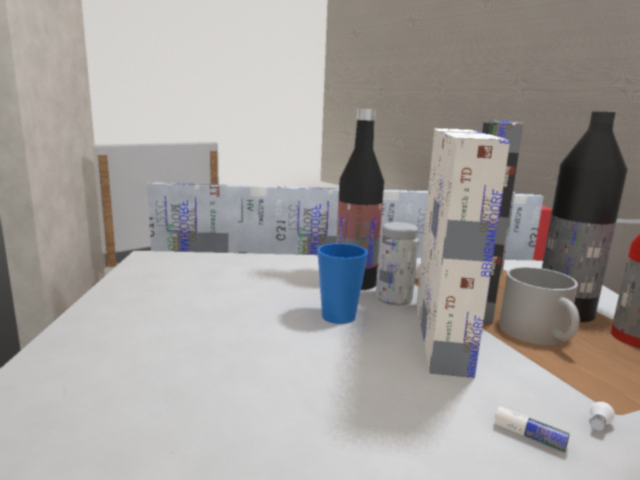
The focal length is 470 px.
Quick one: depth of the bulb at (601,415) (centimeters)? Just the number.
47.4
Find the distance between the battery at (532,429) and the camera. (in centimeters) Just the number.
45.3
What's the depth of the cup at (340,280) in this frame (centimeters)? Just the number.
65.9
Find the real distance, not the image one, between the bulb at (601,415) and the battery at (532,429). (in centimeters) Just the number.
8.2
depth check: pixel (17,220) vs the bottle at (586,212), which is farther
pixel (17,220)
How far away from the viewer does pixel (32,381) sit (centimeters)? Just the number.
52.0
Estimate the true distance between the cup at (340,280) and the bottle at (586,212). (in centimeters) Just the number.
36.8
